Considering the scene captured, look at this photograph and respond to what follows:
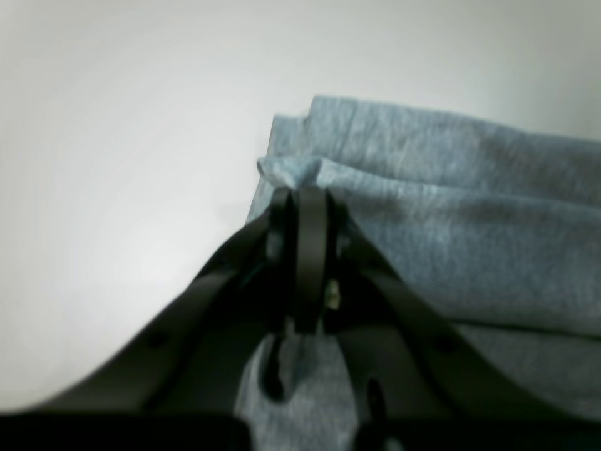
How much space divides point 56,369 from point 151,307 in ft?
0.20

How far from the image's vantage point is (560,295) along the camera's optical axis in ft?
0.48

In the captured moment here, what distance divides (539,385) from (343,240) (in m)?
0.13

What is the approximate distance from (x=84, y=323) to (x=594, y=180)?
266mm

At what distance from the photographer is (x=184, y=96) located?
191 mm

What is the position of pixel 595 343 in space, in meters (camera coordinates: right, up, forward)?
(0.135, -0.054, 0.150)

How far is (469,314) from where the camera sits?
15.1 centimetres

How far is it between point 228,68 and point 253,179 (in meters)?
0.07

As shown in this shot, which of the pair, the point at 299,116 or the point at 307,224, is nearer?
the point at 307,224

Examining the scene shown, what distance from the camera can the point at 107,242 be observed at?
18.5 centimetres

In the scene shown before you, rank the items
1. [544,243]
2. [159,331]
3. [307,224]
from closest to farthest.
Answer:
[159,331] → [307,224] → [544,243]

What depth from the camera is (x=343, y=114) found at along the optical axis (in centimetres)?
17.3

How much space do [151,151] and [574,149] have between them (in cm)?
21.7

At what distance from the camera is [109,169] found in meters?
0.19

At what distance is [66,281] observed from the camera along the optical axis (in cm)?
18.4

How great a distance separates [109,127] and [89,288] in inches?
3.50

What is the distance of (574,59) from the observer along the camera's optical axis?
177mm

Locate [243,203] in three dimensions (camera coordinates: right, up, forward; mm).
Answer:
(-30, 11, 181)

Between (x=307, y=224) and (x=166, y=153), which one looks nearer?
(x=307, y=224)

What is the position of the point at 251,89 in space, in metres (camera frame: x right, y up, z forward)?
(-0.027, 0.075, 0.189)

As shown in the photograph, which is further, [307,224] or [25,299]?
[25,299]

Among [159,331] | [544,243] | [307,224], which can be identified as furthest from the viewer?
[544,243]

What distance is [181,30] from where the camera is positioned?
19.7 centimetres
